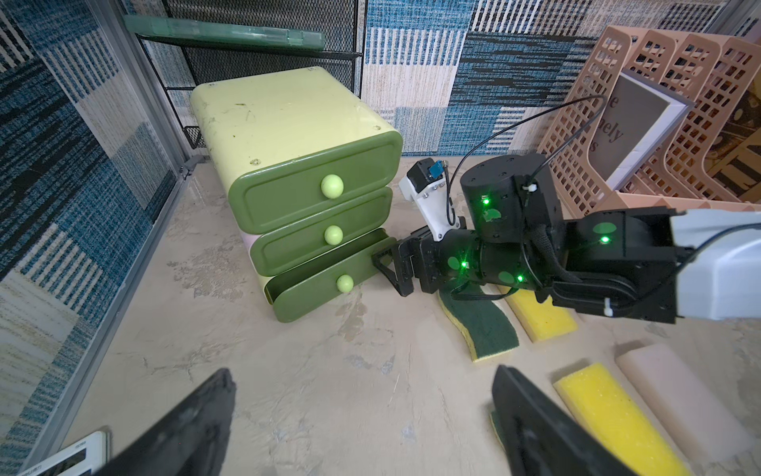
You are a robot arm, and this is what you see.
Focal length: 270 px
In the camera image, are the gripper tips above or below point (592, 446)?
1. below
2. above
2. above
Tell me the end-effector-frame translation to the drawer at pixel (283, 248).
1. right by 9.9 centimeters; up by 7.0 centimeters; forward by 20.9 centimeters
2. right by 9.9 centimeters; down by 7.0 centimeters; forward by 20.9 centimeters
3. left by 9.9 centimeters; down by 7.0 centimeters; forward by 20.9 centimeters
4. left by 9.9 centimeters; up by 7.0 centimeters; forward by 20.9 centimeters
3. left by 9.9 centimeters; down by 7.0 centimeters; forward by 20.9 centimeters
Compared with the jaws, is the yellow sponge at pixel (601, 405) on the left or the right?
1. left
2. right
2. right
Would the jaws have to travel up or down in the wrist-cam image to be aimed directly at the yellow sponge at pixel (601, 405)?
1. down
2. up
1. down
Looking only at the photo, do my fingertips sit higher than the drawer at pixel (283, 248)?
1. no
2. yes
1. no
